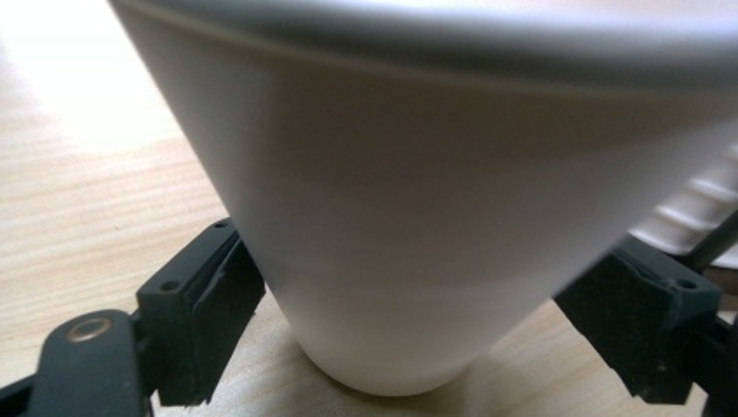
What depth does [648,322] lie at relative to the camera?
6.6 cm

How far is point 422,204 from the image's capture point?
0.039 m

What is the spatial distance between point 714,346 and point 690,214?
0.262ft

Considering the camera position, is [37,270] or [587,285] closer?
[587,285]

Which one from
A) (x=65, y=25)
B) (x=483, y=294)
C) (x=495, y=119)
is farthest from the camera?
(x=65, y=25)

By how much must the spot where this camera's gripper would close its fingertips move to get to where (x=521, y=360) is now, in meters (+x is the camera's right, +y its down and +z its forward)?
(0.038, 0.040, 0.004)

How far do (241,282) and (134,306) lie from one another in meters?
0.066

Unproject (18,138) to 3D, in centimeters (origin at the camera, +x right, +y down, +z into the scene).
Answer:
(-16.3, -3.3, 17.5)

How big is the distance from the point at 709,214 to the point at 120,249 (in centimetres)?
19.9

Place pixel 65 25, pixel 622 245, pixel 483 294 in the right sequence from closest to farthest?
pixel 483 294
pixel 622 245
pixel 65 25

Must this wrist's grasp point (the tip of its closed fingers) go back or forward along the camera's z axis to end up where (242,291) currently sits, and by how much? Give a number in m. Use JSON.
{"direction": "back", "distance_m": 0.032}

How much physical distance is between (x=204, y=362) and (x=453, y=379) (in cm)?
7.5

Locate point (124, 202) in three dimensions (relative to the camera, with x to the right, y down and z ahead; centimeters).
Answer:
(-10.0, -0.3, 15.3)

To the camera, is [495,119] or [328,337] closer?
[495,119]

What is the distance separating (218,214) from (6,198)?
8.5cm

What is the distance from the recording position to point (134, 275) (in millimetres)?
131

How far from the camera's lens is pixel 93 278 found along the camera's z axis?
0.129 meters

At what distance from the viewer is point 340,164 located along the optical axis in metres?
0.037

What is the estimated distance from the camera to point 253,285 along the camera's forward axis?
0.286 feet

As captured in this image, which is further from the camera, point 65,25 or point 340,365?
point 65,25

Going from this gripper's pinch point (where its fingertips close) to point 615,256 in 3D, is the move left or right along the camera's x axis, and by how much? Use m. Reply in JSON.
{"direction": "right", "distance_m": 0.038}

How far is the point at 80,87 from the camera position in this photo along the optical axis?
207 mm

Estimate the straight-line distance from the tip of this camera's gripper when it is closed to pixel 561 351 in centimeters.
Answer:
6.5

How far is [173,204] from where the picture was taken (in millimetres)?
154

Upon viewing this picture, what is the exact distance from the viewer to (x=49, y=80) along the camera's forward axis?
0.687ft

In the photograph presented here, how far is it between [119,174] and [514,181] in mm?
177

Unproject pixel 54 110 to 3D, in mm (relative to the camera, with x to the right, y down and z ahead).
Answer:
(-161, -50, 192)
